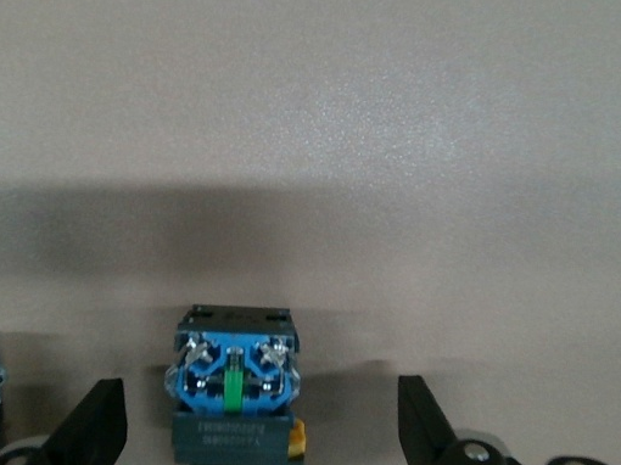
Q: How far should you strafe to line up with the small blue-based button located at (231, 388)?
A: 7 millimetres left
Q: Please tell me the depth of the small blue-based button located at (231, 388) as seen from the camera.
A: 136 millimetres
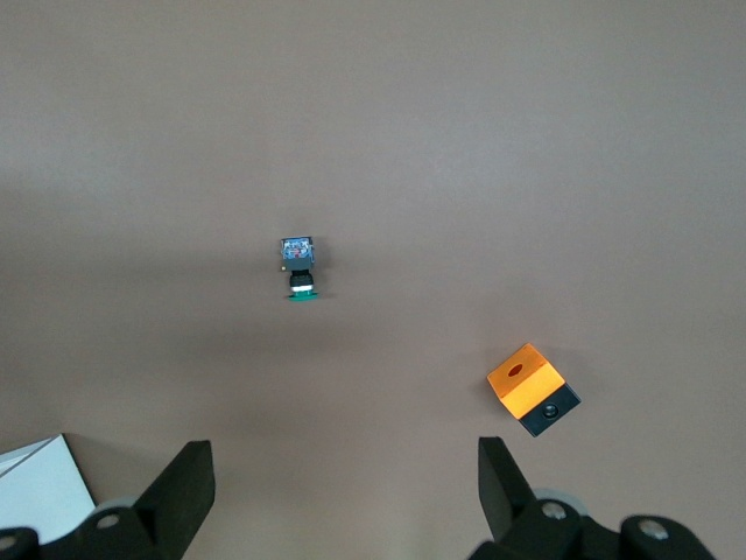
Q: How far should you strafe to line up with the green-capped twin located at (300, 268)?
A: 79 millimetres left
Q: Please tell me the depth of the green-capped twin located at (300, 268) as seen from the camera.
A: 558 millimetres
